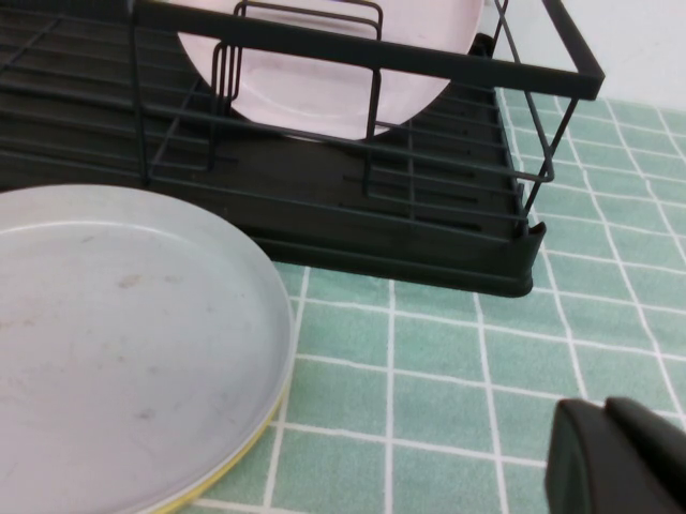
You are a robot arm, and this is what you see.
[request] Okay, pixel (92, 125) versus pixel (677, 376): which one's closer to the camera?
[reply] pixel (677, 376)
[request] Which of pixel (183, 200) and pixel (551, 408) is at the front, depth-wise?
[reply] pixel (551, 408)
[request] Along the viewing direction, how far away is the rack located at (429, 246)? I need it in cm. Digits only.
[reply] 35.5
